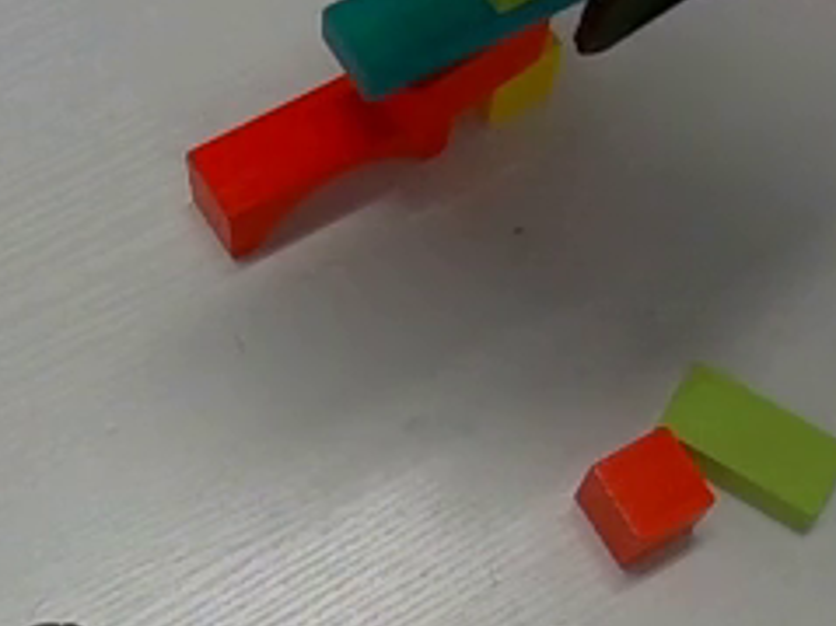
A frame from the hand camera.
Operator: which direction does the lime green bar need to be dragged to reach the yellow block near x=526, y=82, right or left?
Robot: left
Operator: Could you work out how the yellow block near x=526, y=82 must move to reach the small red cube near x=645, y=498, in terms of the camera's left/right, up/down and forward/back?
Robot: right by 2.5 cm / down by 12.5 cm / back by 5.0 cm
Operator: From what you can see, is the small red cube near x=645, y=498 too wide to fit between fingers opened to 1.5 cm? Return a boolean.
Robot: true
